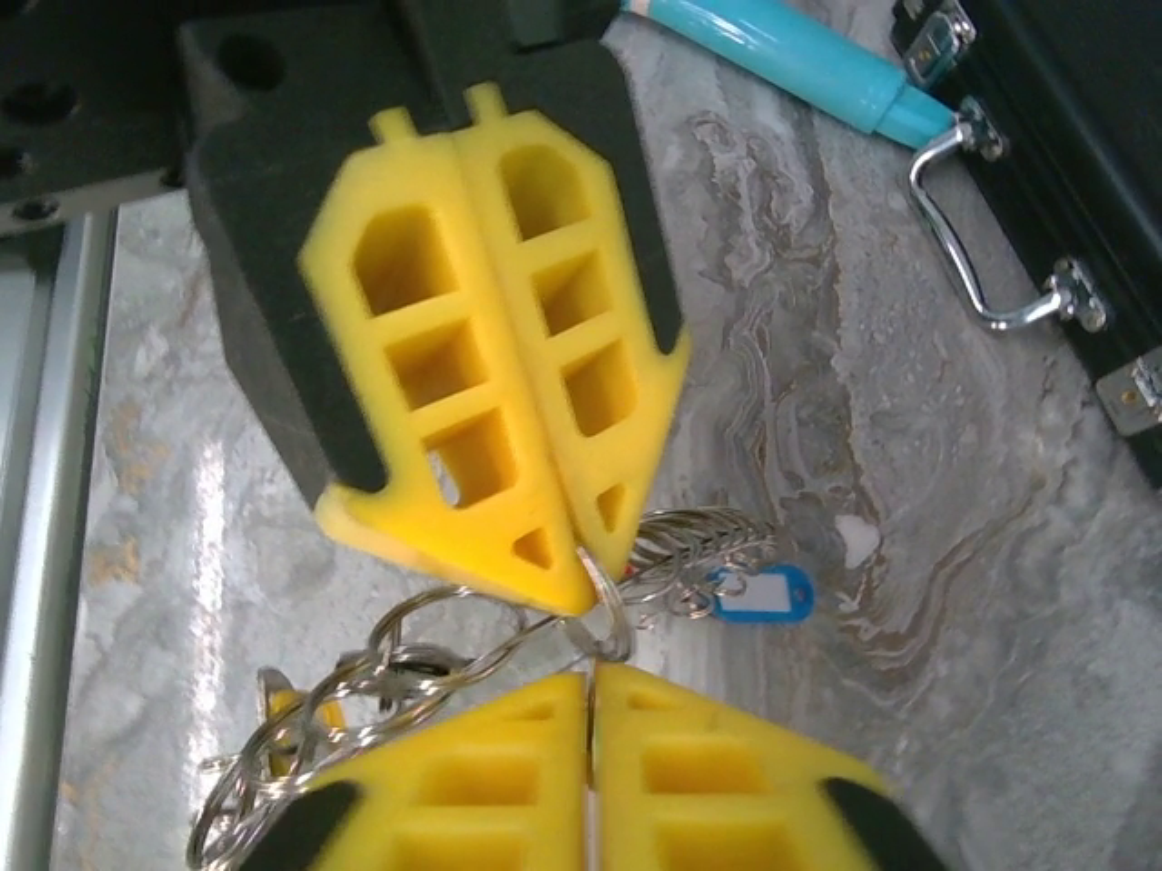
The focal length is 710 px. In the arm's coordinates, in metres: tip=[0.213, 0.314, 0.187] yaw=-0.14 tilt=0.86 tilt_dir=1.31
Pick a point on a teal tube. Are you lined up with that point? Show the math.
Teal tube: at (768, 37)
Going straight down, the gripper lands at: (524, 729)
Offset right in the image ≈ 0.112 m
Offset up in the image ≈ 0.314 m
Image right, in the arm's axes = (cos(yaw), sin(yaw)) = (cos(-0.14), sin(-0.14)) = (0.990, -0.140)
Image up, in the arm's axes = (-sin(yaw), cos(yaw)) = (0.140, 0.990)
Move = offset right · image right + offset up · image up = 0.112 · (0.990, -0.140) + 0.314 · (0.140, 0.990) = (0.155, 0.295) m
Goal = tip + move = (0.213, 0.314) + (0.155, 0.295) = (0.368, 0.609) m
Distance to move = √(0.155² + 0.295²) = 0.333 m
Lined up (within 0.02 m)? 0.333 ≥ 0.02, so no
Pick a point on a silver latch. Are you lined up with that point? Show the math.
Silver latch: at (946, 35)
Going straight down, the gripper lands at: (524, 729)
Offset right in the image ≈ 0.196 m
Offset up in the image ≈ 0.307 m
Image right, in the arm's axes = (cos(yaw), sin(yaw)) = (cos(-0.14), sin(-0.14)) = (0.990, -0.140)
Image up, in the arm's axes = (-sin(yaw), cos(yaw)) = (0.140, 0.990)
Move = offset right · image right + offset up · image up = 0.196 · (0.990, -0.140) + 0.307 · (0.140, 0.990) = (0.237, 0.276) m
Goal = tip + move = (0.213, 0.314) + (0.237, 0.276) = (0.450, 0.590) m
Distance to move = √(0.237² + 0.276²) = 0.364 m
Lined up (within 0.02 m)? 0.364 ≥ 0.02, so no
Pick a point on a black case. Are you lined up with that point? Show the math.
Black case: at (1063, 73)
Going straight down, the gripper lands at: (524, 729)
Offset right in the image ≈ 0.228 m
Offset up in the image ≈ 0.261 m
Image right, in the arm's axes = (cos(yaw), sin(yaw)) = (cos(-0.14), sin(-0.14)) = (0.990, -0.140)
Image up, in the arm's axes = (-sin(yaw), cos(yaw)) = (0.140, 0.990)
Move = offset right · image right + offset up · image up = 0.228 · (0.990, -0.140) + 0.261 · (0.140, 0.990) = (0.262, 0.226) m
Goal = tip + move = (0.213, 0.314) + (0.262, 0.226) = (0.475, 0.540) m
Distance to move = √(0.262² + 0.226²) = 0.346 m
Lined up (within 0.02 m)? 0.346 ≥ 0.02, so no
